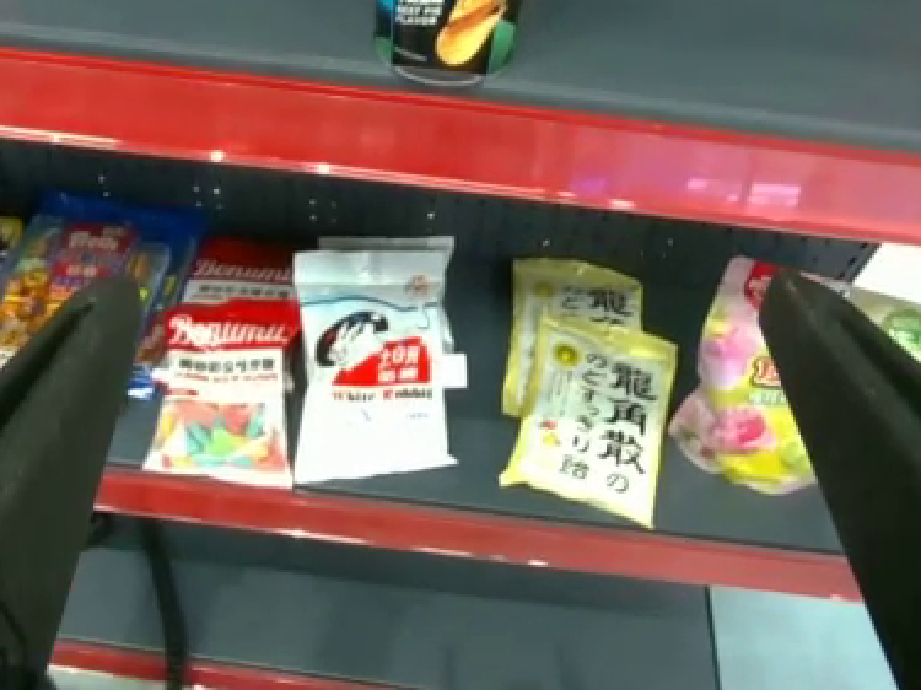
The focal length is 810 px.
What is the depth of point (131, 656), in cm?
100.2
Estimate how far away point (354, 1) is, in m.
0.41
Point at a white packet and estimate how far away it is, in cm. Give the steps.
Position in the image: (374, 421)
Endpoints: (374, 251), (374, 475)
Span in the image = 475 - 251 = 224 px
Physical span ~ 21.6 cm
Depth = focal length * physical span / span in the image = 810 * 21.6 / 224 = 78.1 cm
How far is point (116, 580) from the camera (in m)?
1.05
